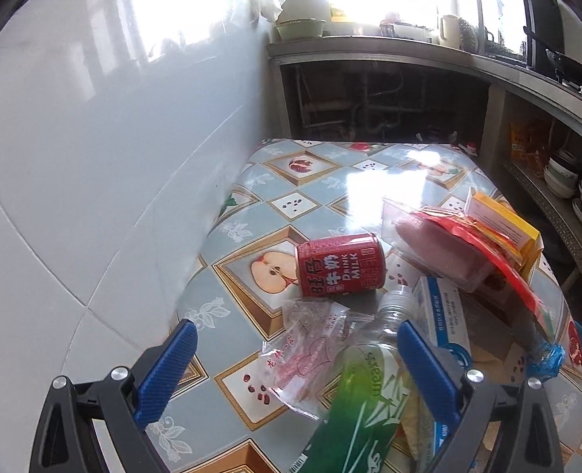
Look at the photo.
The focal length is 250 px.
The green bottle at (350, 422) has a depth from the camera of 12.8 centimeters.
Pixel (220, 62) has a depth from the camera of 43.7 centimeters.
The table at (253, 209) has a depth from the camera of 40.6 centimeters.
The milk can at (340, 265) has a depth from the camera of 23.9 centimeters.
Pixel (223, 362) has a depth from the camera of 22.3 centimeters.
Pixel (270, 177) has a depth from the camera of 48.7 centimeters.
